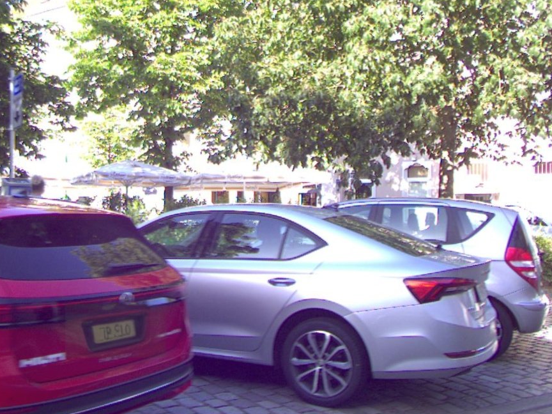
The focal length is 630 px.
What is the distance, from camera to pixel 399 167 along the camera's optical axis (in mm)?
35497

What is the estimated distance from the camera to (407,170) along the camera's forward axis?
35657mm

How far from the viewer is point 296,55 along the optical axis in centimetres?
1040

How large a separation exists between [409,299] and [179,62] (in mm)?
14542

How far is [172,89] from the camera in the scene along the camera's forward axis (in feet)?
68.4

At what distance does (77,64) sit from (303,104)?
33.5ft

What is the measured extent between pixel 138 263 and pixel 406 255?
2.09 metres

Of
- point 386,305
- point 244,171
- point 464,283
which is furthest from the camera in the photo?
point 244,171

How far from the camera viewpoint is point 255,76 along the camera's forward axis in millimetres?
10662

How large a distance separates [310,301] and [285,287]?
9.4 inches

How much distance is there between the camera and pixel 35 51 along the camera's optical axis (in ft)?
44.6

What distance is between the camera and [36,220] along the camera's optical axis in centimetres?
323

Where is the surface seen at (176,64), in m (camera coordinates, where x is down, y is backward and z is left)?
(-4.02, -18.24, 2.94)

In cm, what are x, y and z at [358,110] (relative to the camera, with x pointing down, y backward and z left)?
(-154, -1088, -132)

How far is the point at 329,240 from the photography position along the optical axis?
4.93 m

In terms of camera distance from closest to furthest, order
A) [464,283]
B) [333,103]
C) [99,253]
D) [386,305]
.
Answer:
1. [99,253]
2. [386,305]
3. [464,283]
4. [333,103]

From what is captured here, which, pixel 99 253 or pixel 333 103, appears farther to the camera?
pixel 333 103

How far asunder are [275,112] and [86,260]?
8075 mm

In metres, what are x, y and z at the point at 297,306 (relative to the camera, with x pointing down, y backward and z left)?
(0.75, -5.09, -0.15)

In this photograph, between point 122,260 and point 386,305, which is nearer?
point 122,260

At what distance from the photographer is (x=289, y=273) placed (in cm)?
492

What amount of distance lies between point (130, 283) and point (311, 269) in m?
1.89

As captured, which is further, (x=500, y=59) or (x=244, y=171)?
(x=244, y=171)
